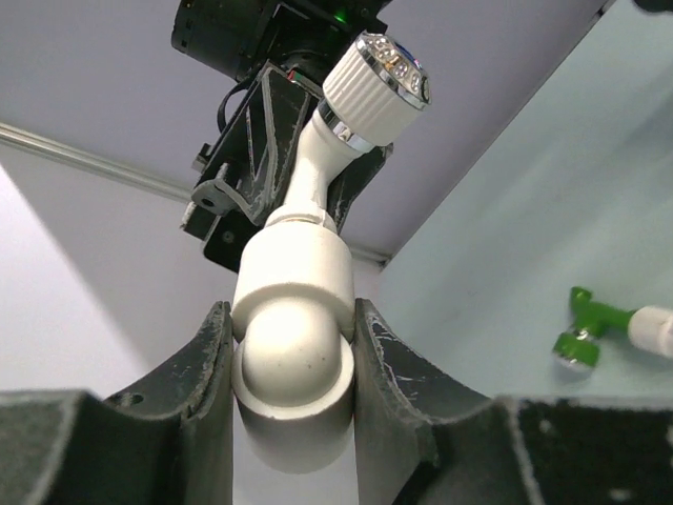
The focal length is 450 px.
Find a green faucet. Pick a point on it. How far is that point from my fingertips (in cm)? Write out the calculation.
Where the fingertips would meet: at (303, 307), depth ≈ 14.9 cm
Green faucet: at (600, 318), depth ≈ 42.9 cm
Forward = object depth - fingertip depth = 42.9 - 14.9 = 28.0 cm
Right of the fingertips ≈ 28.0 cm
Down from the fingertips ≈ 4.4 cm
Straight-line distance = √(forward² + right² + down²) = √(28.0² + 28.0² + 4.4²) = 39.8 cm
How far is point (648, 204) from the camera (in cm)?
44.3
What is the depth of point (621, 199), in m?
0.473
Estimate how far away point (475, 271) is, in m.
0.689
